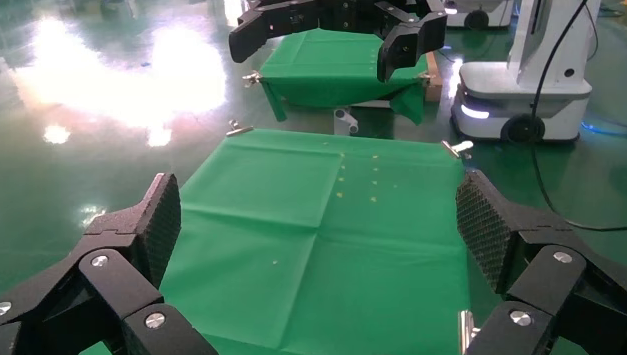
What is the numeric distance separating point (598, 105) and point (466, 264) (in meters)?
2.14

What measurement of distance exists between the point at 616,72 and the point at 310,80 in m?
2.36

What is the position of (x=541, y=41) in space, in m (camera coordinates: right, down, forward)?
(0.897, -0.539, 1.742)

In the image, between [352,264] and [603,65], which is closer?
[352,264]

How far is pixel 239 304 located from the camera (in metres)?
0.67

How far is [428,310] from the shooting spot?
0.68 meters

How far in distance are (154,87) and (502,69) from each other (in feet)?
7.05

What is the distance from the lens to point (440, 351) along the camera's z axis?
622 millimetres

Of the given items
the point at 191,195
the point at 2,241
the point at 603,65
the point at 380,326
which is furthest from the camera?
the point at 603,65

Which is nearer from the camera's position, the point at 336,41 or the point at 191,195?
the point at 191,195

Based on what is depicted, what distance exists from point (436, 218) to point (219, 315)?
1.425ft

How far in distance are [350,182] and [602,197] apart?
51.89 inches

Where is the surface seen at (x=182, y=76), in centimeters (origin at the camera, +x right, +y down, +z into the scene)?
(-94.6, -72.8, 306.1)

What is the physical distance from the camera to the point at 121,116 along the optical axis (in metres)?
2.56

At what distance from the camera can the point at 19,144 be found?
2.29m

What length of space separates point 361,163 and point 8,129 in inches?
94.15

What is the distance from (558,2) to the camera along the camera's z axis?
1637 mm

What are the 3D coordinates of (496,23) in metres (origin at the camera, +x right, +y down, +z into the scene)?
(1.461, -1.238, 3.516)

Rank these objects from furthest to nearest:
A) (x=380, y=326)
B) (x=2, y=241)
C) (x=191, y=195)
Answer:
1. (x=2, y=241)
2. (x=191, y=195)
3. (x=380, y=326)

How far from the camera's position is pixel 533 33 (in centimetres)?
175.9

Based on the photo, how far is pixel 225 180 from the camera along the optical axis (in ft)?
3.04

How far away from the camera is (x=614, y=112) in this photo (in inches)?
91.32

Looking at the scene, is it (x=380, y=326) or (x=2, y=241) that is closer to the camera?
(x=380, y=326)
